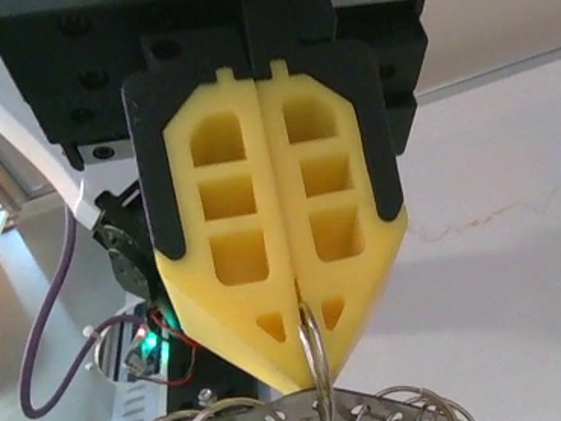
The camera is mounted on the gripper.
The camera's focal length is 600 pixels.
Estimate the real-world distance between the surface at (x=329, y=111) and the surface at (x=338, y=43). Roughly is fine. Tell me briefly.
Somewhere around 15 mm.

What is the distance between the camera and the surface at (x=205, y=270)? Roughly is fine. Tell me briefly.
I'd estimate 112 mm.

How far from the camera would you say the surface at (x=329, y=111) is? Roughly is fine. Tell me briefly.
Close to 122 mm.

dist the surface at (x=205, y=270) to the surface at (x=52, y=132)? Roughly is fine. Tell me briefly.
About 66 mm.

